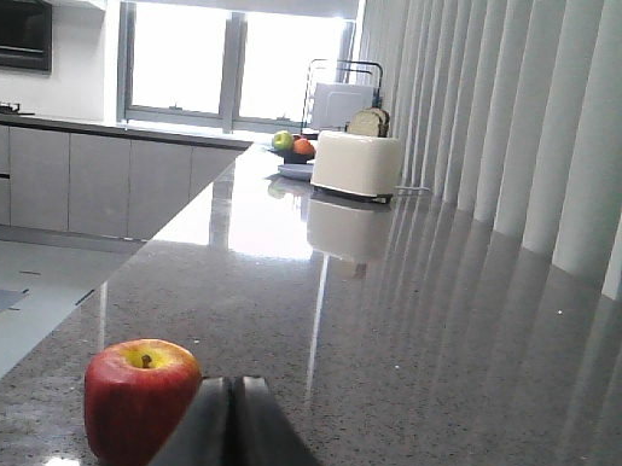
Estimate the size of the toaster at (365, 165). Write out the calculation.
Actual size: about 21.5 cm
Edge pixels: (315, 157), (399, 172)
Apparent size = sqrt((399 - 315)^2 + (172 - 157)^2) = 85 px
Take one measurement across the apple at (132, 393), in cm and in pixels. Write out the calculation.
Actual size: about 7.3 cm
Edge pixels: (97, 456), (164, 340)
Apparent size = sqrt((164 - 97)^2 + (456 - 340)^2) = 134 px
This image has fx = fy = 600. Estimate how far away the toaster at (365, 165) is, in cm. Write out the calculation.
Distance = focal length * actual size / apparent size = 600 * 21.5 / 85 = 151.8 cm
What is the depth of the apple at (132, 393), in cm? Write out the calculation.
Distance = focal length * actual size / apparent size = 600 * 7.3 / 134 = 32.7 cm
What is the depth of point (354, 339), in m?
0.57
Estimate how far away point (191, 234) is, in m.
0.95
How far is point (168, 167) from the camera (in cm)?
373.9
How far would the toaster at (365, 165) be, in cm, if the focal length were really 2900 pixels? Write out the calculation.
Distance = focal length * actual size / apparent size = 2900 * 21.5 / 85 = 733.5 cm
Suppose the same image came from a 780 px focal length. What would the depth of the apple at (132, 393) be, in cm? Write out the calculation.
Distance = focal length * actual size / apparent size = 780 * 7.3 / 134 = 42.5 cm
